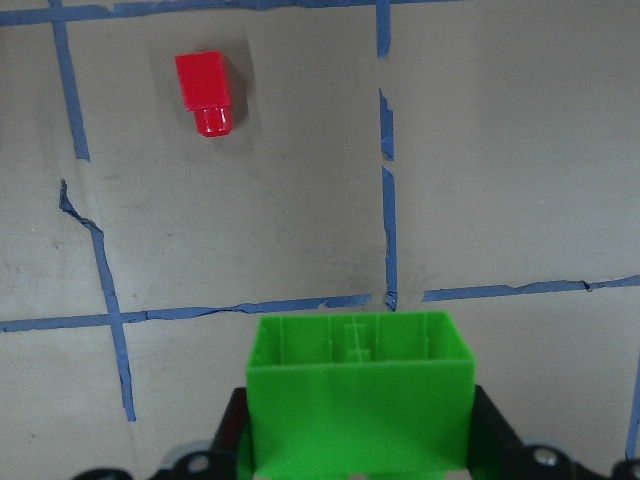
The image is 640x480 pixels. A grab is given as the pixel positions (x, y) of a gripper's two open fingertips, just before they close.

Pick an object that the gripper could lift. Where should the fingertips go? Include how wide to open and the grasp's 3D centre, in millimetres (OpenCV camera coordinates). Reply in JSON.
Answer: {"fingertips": [[175, 102], [247, 91]], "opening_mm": 54, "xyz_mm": [-82, -107, 347]}

